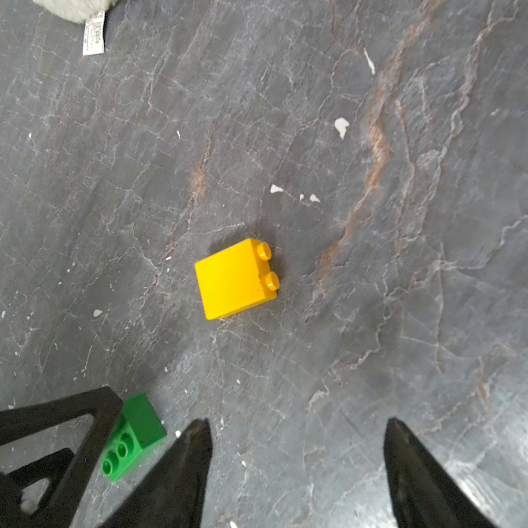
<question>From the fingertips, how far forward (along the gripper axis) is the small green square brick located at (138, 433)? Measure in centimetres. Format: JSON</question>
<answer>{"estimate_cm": 5.2}</answer>
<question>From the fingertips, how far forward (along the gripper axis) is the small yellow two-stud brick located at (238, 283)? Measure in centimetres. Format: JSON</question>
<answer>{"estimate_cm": 7.5}</answer>
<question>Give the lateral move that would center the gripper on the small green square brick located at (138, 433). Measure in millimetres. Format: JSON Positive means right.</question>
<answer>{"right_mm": -97}</answer>
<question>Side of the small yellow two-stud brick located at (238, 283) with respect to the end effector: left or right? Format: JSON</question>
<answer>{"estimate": "left"}</answer>
